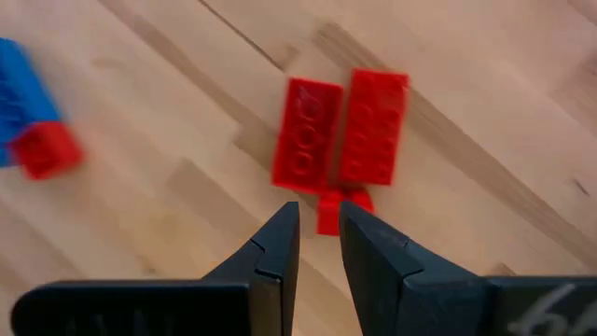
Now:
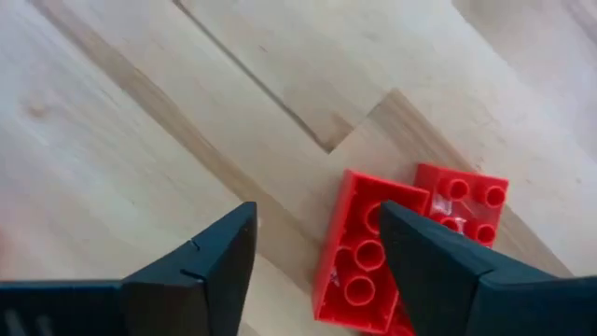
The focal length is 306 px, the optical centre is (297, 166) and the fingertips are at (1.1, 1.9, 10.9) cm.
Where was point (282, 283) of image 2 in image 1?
[251, 166]
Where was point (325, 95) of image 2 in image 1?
[277, 30]
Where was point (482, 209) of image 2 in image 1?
[389, 98]
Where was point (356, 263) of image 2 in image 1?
[297, 144]
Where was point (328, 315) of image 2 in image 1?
[280, 181]
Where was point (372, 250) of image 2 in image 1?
[309, 134]
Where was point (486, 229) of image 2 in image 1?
[392, 112]
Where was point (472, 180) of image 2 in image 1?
[382, 78]
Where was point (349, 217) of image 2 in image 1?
[293, 111]
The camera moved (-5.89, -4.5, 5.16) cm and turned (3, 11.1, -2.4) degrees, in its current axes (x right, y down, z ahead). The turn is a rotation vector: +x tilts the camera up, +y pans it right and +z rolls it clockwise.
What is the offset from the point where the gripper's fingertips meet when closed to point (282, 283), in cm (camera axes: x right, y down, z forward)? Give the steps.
In image 1: (251, 166)
Lens distortion: small
With the camera's turn undone = (251, 166) rotated by (-3, -11.1, 2.4) degrees = (187, 179)
Shift in y = 179 − 283 = -104 px
Pixels from centre = 179 − 166 = 13 px
Depth = (focal length × move down − pixels from centre × move ahead) ÷ shift = (306 × (-4.5) − 13 × 5.16) ÷ (-104) = (-1377 − 67.08) ÷ (-104) = -1444.08 ÷ (-104) = 13.9 cm
Right of the camera = (x − centre x) × depth ÷ focal length = (282 − 297) × 13.9 ÷ 306 = -0.7 cm
Down from the camera = (y − centre y) × depth ÷ focal length = (283 − 166) × 13.9 ÷ 306 = 5.3 cm
Offset = (right, down, depth) − fingertips = (-0.7, 5.3, 13.9) − (1.1, 1.9, 10.9) = (-1.8, 3.4, 3.0) cm
Is that point where the fingertips would close? no
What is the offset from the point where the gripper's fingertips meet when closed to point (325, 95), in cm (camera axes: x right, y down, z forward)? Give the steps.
In image 1: (277, 30)
Lens distortion: small
With the camera's turn undone = (277, 30) rotated by (-3, -11.1, 2.4) degrees = (223, 43)
Shift in x = 223 − 325 = -102 px
Pixels from centre = 223 − 297 = -74 px
Depth = (focal length × move right − pixels from centre × move ahead) ÷ shift = (306 × (-5.89) − (-74) × 5.16) ÷ (-102) = (-1802.34 − (-381.84)) ÷ (-102) = -1420.5 ÷ (-102) = 13.9 cm
Right of the camera = (x − centre x) × depth ÷ focal length = (325 − 297) × 13.9 ÷ 306 = 1.3 cm
Down from the camera = (y − centre y) × depth ÷ focal length = (95 − 166) × 13.9 ÷ 306 = -3.2 cm
Offset = (right, down, depth) − fingertips = (1.3, -3.2, 13.9) − (1.1, 1.9, 10.9) = (0.2, -5.1, 3.0) cm
Is that point where the fingertips would close? no
